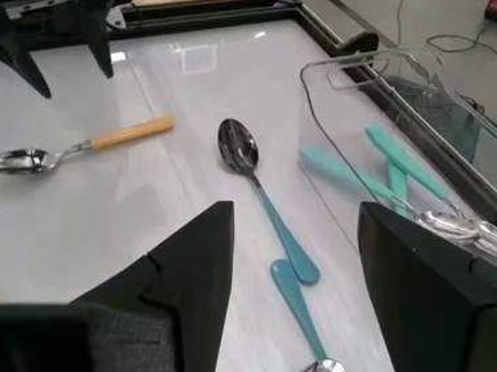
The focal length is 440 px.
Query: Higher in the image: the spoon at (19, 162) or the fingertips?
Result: the spoon at (19, 162)
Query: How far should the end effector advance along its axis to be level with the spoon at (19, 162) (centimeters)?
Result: 29.5
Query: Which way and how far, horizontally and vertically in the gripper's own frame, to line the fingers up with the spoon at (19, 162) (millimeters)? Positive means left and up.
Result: [244, -108]
